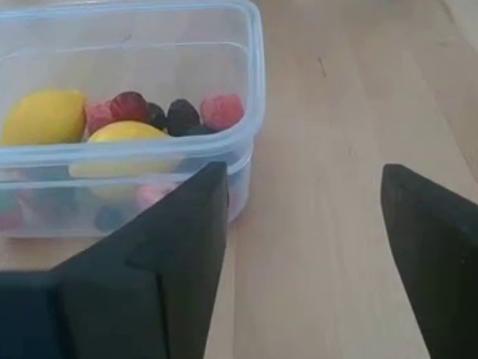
Input: Out of the yellow lemon at (46, 118) and the produce at (184, 118), which is closer to the end effector?
Output: produce
Input: Give me the range from the camera to the tupperware at (172, 49). Answer in millimeters. Number only.
Output: 266
Input: To aim at the tupperware at (172, 49), where should the TCP go, across and up or down? Answer in millimeters. Number only. Positive means right and down.
Output: (-65, -5)
